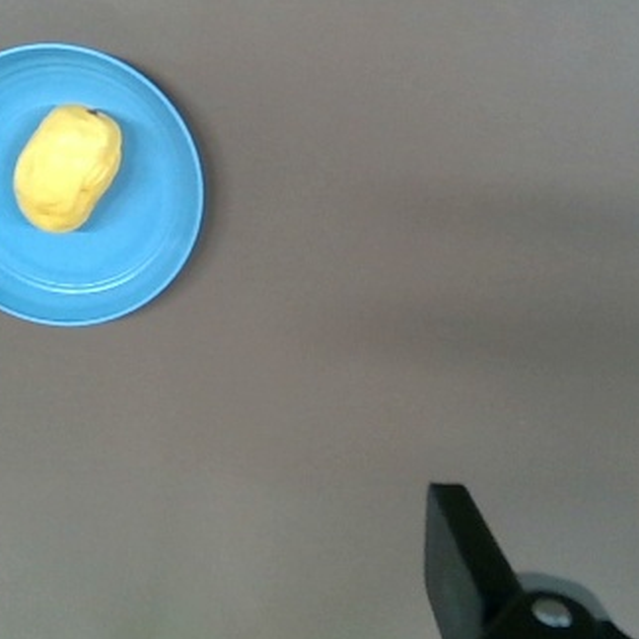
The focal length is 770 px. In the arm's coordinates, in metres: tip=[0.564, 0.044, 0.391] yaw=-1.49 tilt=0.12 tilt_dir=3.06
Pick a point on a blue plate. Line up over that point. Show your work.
Blue plate: at (93, 275)
Spot straight below the gripper: (248, 175)
Offset right in the image ≈ -0.114 m
Offset up in the image ≈ -0.072 m
Image right, in the arm's axes = (cos(yaw), sin(yaw)) = (cos(-1.49), sin(-1.49)) = (0.081, -0.997)
Image up, in the arm's axes = (-sin(yaw), cos(yaw)) = (0.997, 0.081)
Move = offset right × image right + offset up × image up = -0.114 × (0.081, -0.997) + (-0.072) × (0.997, 0.081) = (-0.081, 0.108) m
Goal = tip + move = (0.564, 0.044) + (-0.081, 0.108) = (0.483, 0.152) m
Distance to move = √((-0.081)² + 0.108²) = 0.135 m
Already lined up (within 0.02 m)? 0.135 ≥ 0.02, so no
